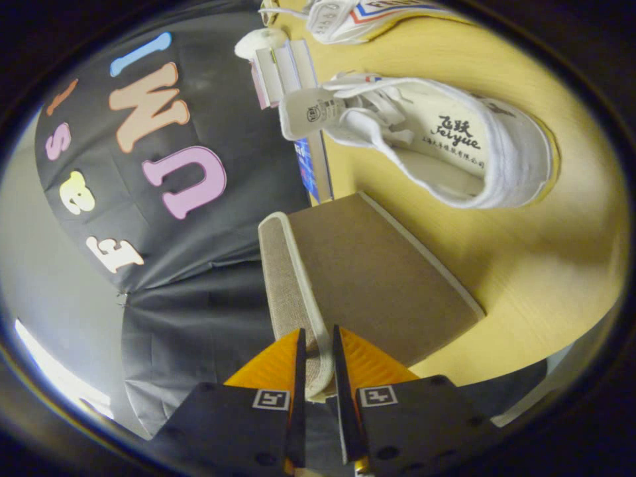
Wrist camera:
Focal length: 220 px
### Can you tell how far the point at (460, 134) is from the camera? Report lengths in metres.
0.113 meters.

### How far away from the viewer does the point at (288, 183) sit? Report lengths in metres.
0.843 meters.

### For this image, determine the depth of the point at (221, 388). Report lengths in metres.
0.058 meters.

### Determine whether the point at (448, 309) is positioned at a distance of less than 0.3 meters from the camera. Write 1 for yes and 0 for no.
1

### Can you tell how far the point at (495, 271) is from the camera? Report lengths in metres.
0.129 meters.

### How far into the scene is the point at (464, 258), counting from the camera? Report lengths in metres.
0.165 meters.

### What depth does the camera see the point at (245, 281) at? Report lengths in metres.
0.912 meters.

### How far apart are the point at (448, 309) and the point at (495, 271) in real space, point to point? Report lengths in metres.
0.054 meters.

